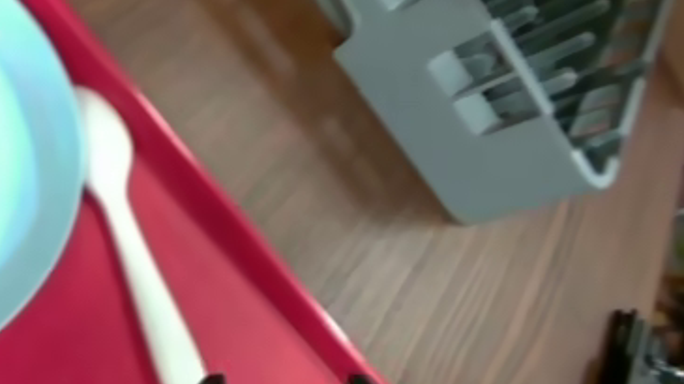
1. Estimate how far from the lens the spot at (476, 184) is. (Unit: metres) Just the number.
0.414
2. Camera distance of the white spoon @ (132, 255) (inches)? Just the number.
10.6
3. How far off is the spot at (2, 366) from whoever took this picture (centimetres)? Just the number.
23.2
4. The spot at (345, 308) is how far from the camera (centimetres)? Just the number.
36.0
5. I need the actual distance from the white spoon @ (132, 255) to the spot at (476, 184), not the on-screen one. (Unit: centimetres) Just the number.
23.6
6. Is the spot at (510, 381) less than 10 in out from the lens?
nope
